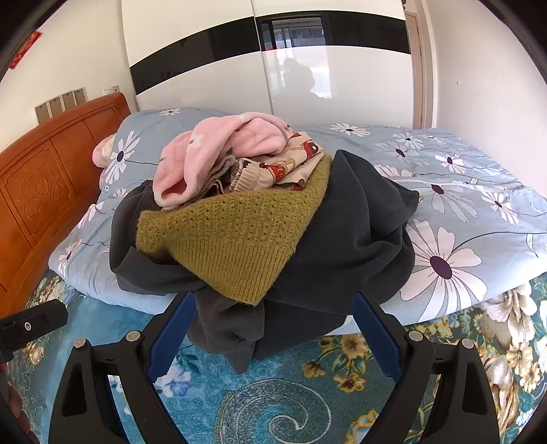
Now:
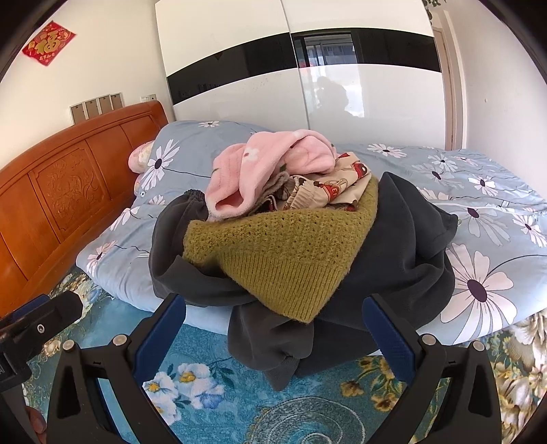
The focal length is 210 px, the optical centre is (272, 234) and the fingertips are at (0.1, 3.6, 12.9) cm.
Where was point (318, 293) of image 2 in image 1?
[262, 275]
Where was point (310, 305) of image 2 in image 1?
[255, 287]
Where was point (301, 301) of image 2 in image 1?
[246, 283]
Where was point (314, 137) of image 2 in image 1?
[261, 119]
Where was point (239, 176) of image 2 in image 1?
[184, 163]
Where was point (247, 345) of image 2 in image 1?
[200, 330]
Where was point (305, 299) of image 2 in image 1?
[250, 281]
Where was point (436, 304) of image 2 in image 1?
[394, 282]
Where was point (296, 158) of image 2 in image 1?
[242, 141]
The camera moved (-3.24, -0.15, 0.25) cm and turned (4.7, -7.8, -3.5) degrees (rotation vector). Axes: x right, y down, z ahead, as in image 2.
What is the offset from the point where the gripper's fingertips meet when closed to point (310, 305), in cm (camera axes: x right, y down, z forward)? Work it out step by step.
Match in image 1: (255, 287)
Lens distortion: too large to triangulate
Depth by eye ≈ 20.9 cm
Right of the camera ≈ 3.9 cm
Down from the camera ≈ 7.4 cm
From the fingertips = (right, down, depth) - fingertips = (3.9, 7.4, 20.9) - (0.1, 3.6, 12.9) = (3.8, 3.8, 8.0) cm
Between the fingers? no
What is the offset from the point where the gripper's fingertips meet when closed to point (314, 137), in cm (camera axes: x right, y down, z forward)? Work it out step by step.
Match in image 1: (261, 119)
Lens distortion: too large to triangulate
Depth by eye ≈ 30.5 cm
Right of the camera ≈ 6.7 cm
Down from the camera ≈ -15.5 cm
From the fingertips = (right, down, depth) - fingertips = (6.7, -15.5, 30.5) - (0.1, 3.6, 12.9) = (6.6, -19.1, 17.6) cm
Between the fingers? no
